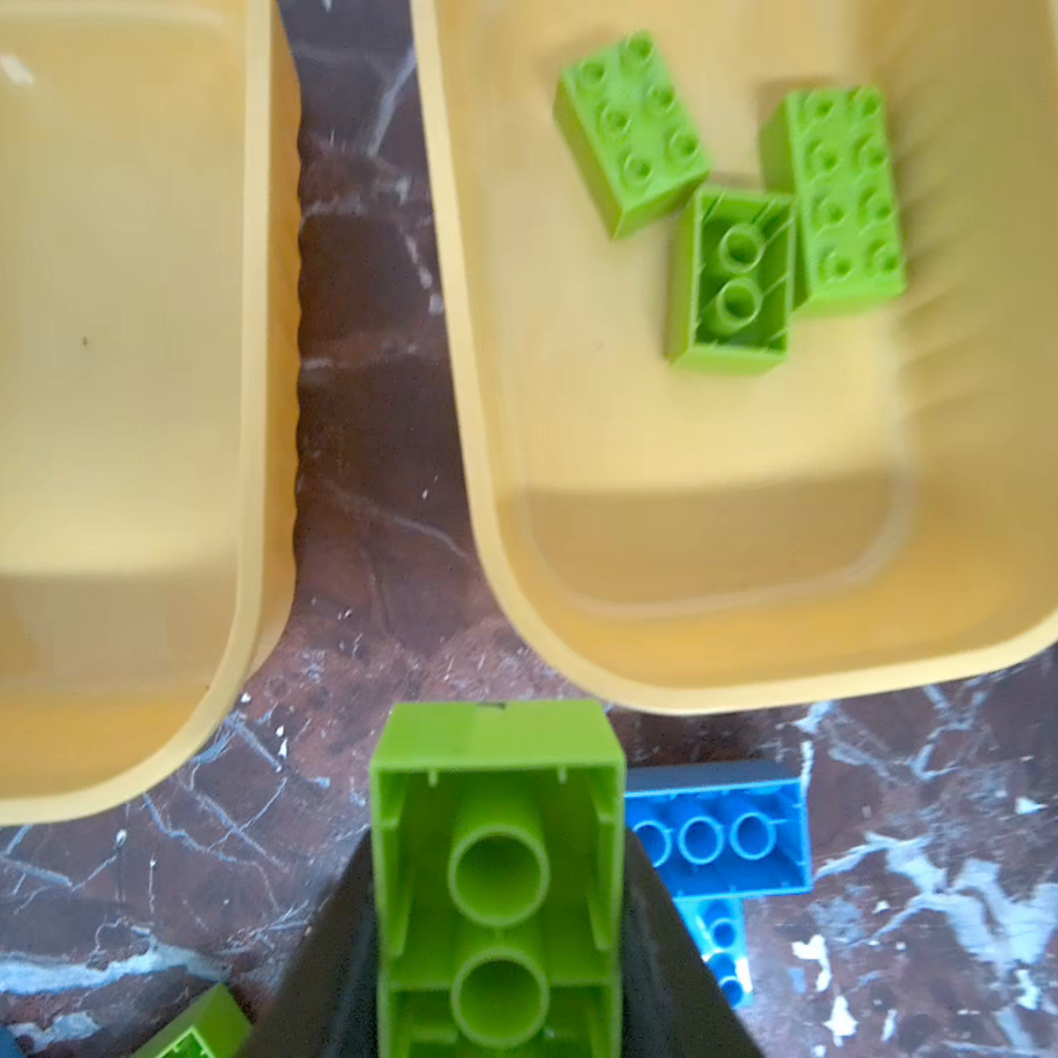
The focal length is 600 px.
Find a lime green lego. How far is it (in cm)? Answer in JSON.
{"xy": [495, 784], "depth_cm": 7.9}
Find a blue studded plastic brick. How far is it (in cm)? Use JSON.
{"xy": [718, 821], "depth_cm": 18.1}
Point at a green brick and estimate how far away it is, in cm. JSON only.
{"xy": [730, 295], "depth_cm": 18.9}
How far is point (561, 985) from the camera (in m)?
0.077
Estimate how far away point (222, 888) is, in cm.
19.7
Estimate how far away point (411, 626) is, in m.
0.203
